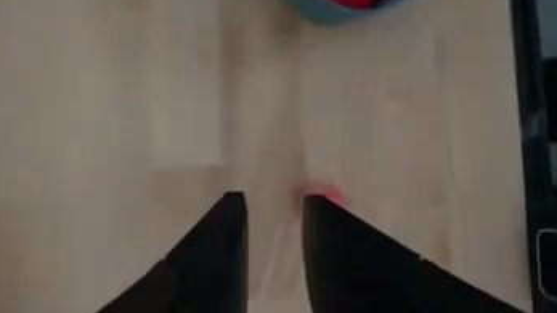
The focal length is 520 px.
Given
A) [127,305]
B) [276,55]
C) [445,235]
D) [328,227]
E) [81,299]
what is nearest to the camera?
[127,305]

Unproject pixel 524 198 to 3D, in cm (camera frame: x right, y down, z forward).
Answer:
(15.9, 2.7, 35.8)

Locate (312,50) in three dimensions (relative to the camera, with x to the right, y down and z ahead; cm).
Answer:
(2.0, -6.6, 32.4)

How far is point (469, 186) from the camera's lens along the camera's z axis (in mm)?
348

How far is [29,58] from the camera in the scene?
27.9cm

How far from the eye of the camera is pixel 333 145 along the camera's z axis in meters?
0.33

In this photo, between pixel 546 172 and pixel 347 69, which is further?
pixel 546 172

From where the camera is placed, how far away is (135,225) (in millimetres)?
292

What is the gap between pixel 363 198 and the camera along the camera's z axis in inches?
12.94

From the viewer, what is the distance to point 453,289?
0.07 m

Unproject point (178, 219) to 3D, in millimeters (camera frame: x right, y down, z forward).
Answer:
(-58, 36, 299)

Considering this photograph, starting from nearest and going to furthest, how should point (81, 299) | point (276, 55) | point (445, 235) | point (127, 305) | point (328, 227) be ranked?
point (127, 305) → point (328, 227) → point (81, 299) → point (276, 55) → point (445, 235)

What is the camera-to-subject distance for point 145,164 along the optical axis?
0.29 m

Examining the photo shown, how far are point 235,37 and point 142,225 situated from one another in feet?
0.41

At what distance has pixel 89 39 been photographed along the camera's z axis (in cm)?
28.8

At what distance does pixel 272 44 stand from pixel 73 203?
15.0cm

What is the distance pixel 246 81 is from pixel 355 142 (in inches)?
3.06

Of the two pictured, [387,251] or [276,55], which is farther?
[276,55]

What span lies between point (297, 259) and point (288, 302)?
0.085ft

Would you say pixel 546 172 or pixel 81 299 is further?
pixel 546 172

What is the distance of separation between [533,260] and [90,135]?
0.29 m

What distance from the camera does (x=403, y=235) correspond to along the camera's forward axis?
1.098ft

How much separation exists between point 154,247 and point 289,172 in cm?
9.1
